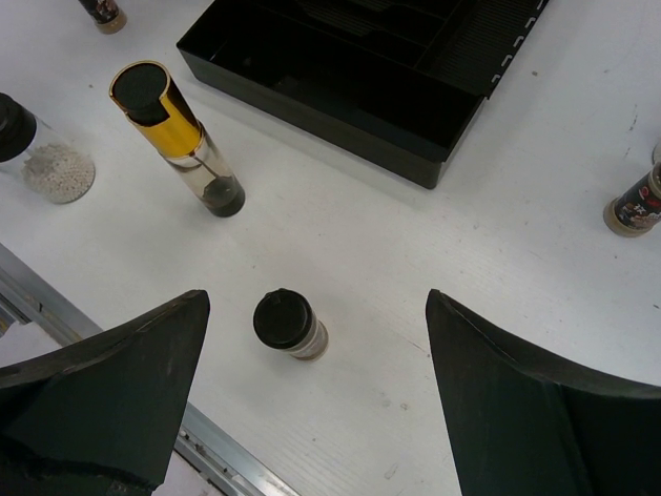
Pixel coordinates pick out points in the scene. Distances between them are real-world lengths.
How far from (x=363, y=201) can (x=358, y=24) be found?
0.220 m

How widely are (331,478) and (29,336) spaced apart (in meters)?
0.327

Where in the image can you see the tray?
[417,153]

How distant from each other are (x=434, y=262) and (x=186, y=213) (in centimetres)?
26.0

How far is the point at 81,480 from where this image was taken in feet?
0.251

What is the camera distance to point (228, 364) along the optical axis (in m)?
0.376

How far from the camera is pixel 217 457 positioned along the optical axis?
1.155 ft

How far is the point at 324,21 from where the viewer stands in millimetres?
491

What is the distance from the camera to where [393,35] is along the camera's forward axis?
1.452 feet

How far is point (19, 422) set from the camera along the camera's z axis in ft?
0.198

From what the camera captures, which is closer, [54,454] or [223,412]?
[54,454]

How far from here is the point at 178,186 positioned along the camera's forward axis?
450 millimetres

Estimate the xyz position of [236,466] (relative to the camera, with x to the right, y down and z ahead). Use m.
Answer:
(-0.080, 0.187, 0.348)

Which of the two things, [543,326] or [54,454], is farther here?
[543,326]

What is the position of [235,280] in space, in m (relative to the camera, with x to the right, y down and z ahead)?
(-0.093, 0.031, 0.404)

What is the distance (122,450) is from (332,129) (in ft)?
1.205

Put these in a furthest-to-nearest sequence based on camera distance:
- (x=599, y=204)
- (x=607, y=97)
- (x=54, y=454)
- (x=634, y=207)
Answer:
(x=607, y=97)
(x=599, y=204)
(x=634, y=207)
(x=54, y=454)

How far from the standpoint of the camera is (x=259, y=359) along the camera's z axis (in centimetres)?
37.4

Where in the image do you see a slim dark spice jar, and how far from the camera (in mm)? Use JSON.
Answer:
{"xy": [288, 325], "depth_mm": 276}
